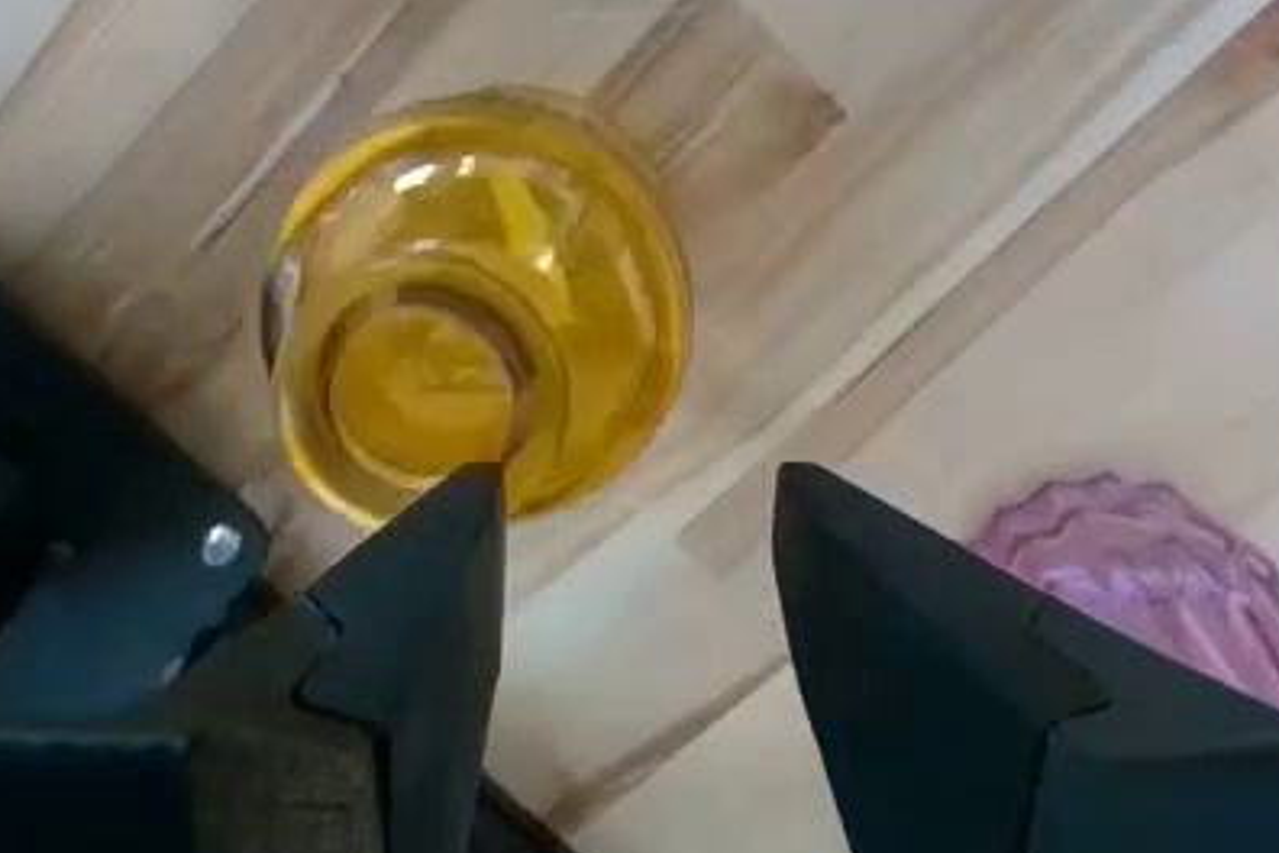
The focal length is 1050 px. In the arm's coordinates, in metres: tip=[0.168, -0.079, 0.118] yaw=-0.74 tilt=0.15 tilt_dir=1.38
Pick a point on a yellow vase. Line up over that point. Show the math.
Yellow vase: pixel (479, 337)
Going straight down, the gripper lands at: (654, 380)
Offset right in the image ≈ -0.025 m
Offset up in the image ≈ 0.008 m
Image right, in the arm's axes = (cos(yaw), sin(yaw)) = (cos(-0.74), sin(-0.74)) = (0.738, -0.674)
Image up, in the arm's axes = (-sin(yaw), cos(yaw)) = (0.674, 0.738)
Move = offset right * image right + offset up * image up = -0.025 * (0.738, -0.674) + 0.008 * (0.674, 0.738) = (-0.013, 0.023) m
Goal = tip + move = (0.168, -0.079) + (-0.013, 0.023) = (0.155, -0.056) m
Distance to move = sqrt((-0.013)^2 + 0.023^2) = 0.026 m
Lined up before the move (within 0.02 m)? 0.026 >= 0.02, so no
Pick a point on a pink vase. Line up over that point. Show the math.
Pink vase: pixel (1167, 596)
Going straight down, the gripper lands at: (654, 380)
Offset right in the image ≈ 0.106 m
Offset up in the image ≈ -0.059 m
Image right, in the arm's axes = (cos(yaw), sin(yaw)) = (cos(-0.74), sin(-0.74)) = (0.738, -0.674)
Image up, in the arm's axes = (-sin(yaw), cos(yaw)) = (0.674, 0.738)
Move = offset right * image right + offset up * image up = 0.106 * (0.738, -0.674) + (-0.059) * (0.674, 0.738) = (0.038, -0.115) m
Goal = tip + move = (0.168, -0.079) + (0.038, -0.115) = (0.206, -0.194) m
Distance to move = sqrt(0.038^2 + (-0.115)^2) = 0.121 m
Lined up before the move (within 0.02 m)? 0.121 >= 0.02, so no
